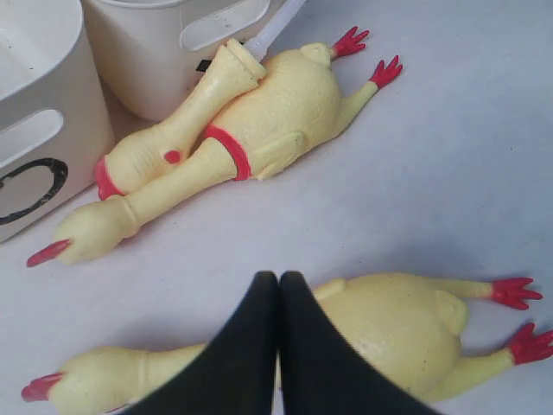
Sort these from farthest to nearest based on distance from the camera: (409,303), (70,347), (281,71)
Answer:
(281,71) → (70,347) → (409,303)

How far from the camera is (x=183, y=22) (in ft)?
0.938

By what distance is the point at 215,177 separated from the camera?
0.327m

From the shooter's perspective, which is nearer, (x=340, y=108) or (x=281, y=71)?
(x=281, y=71)

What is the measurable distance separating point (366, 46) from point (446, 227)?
8.47 inches

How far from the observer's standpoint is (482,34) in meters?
0.495

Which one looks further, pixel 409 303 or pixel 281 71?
pixel 281 71

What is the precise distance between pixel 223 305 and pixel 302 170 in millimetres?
138

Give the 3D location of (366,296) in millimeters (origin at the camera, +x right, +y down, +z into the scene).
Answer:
(60, 71, 279)

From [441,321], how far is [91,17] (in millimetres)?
294

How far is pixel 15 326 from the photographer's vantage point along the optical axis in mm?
304

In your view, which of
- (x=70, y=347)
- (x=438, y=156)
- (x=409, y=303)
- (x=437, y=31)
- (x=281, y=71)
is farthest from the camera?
(x=437, y=31)

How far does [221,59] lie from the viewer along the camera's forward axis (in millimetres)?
322

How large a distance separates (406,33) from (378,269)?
279 mm

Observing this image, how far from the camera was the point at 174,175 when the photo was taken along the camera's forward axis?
0.325m

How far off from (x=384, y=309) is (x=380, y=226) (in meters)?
0.113

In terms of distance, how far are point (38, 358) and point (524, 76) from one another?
1.733ft

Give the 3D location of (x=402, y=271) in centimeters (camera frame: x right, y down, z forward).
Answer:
(10.6, 6.9, 35.6)

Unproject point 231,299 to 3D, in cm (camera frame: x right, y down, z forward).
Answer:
(-3.4, 8.6, 33.0)

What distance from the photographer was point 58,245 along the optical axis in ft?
0.930

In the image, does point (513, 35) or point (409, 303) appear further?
point (513, 35)

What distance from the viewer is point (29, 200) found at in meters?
0.305

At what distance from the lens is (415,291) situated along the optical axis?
27.7cm
